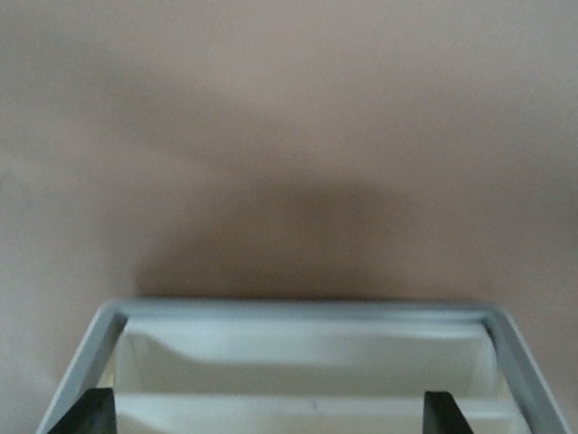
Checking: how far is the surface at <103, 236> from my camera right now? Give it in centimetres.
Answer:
about 35.7 centimetres
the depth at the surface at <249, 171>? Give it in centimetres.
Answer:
about 32.6 centimetres
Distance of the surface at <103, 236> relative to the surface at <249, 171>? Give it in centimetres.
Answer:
about 11.4 centimetres
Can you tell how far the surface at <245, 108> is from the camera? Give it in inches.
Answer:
about 12.1 inches
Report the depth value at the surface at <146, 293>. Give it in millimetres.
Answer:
about 380 millimetres
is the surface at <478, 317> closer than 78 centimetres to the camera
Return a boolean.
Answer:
true
